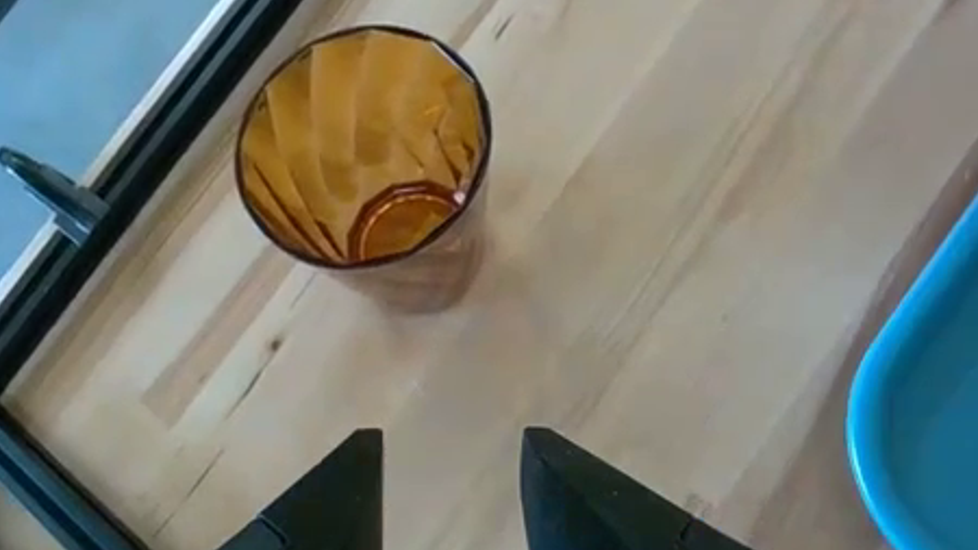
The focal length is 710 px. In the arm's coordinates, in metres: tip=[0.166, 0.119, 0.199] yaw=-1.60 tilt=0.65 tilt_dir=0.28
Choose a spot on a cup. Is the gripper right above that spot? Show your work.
Cup: pixel (364, 140)
Going straight down, the gripper lands at: (531, 508)
Error right in the image ≈ -0.062 m
Error up in the image ≈ 0.156 m
Image right, in the arm's axes = (cos(yaw), sin(yaw)) = (cos(-1.60), sin(-1.60)) = (-0.029, -1.000)
Image up, in the arm's axes = (-sin(yaw), cos(yaw)) = (1.000, -0.029)
Move = error right × image right + error up × image up = -0.062 × (-0.029, -1.000) + 0.156 × (1.000, -0.029) = (0.158, 0.057) m
Target = tip + move = (0.166, 0.119) + (0.158, 0.057) = (0.324, 0.176) m
Distance to move = √(0.158² + 0.057²) = 0.168 m
Lined up (within 0.02 m)? 0.168 ≥ 0.02, so no
